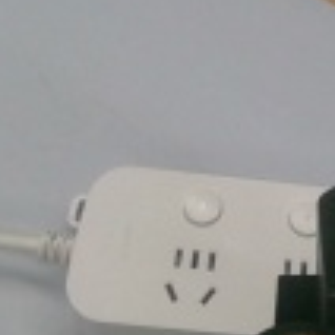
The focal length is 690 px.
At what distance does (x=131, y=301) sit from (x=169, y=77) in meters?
0.137

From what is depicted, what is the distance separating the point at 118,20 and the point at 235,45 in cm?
6.3

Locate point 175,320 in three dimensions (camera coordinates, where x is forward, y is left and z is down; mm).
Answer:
(255, -4, 56)

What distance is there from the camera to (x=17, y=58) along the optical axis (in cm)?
36.6

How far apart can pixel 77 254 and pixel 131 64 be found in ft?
0.414

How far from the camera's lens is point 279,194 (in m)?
0.282

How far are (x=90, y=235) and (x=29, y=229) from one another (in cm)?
4.7

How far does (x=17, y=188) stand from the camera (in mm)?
324

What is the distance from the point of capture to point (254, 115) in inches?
13.49

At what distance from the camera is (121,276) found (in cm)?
26.5

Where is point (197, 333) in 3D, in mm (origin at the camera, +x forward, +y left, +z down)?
(254, -12, 61)

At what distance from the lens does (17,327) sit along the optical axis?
289 mm

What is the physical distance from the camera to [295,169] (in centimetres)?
32.5

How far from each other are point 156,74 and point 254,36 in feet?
0.190

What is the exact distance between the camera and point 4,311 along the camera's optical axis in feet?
0.960

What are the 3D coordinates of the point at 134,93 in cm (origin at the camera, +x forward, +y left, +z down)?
(35.3, 1.5, -3.7)

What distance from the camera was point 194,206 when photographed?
0.279m
